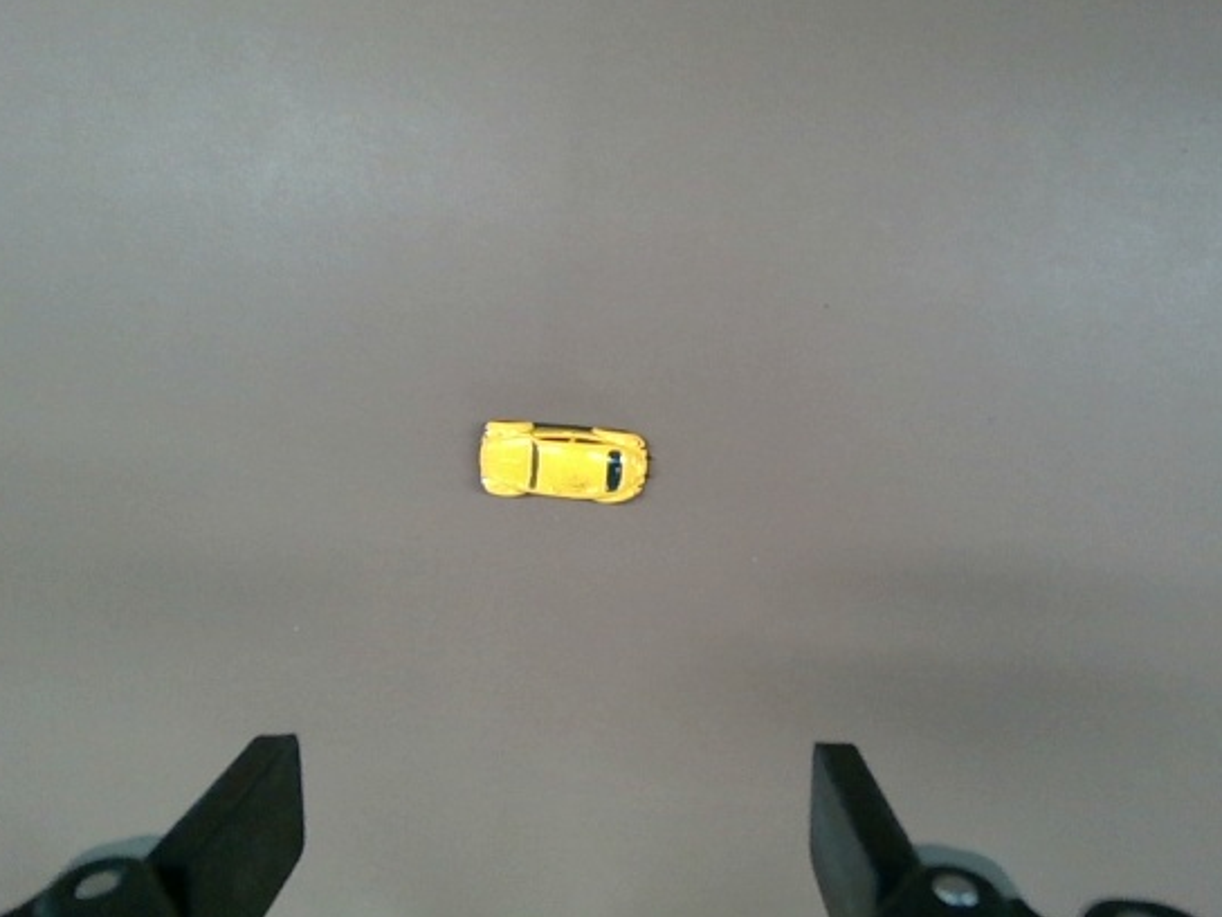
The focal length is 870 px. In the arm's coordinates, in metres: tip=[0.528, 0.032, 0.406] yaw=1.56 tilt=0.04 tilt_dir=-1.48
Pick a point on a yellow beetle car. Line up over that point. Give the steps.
Yellow beetle car: pixel (598, 464)
Going straight down, the gripper lands at: (622, 466)
Offset right in the image: about -0.014 m
Offset up in the image: about 0.003 m
Image right, in the arm's axes = (cos(yaw), sin(yaw)) = (cos(1.56), sin(1.56)) = (0.011, 1.000)
Image up, in the arm's axes = (-sin(yaw), cos(yaw)) = (-1.000, 0.011)
Move = offset right * image right + offset up * image up = -0.014 * (0.011, 1.000) + 0.003 * (-1.000, 0.011) = (-0.003, -0.014) m
New position = tip + move = (0.528, 0.032) + (-0.003, -0.014) = (0.525, 0.018) m
Distance to move = sqrt((-0.003)^2 + (-0.014)^2) = 0.014 m
Lined up before the move (within 0.02 m)? 0.014 < 0.02, so yes
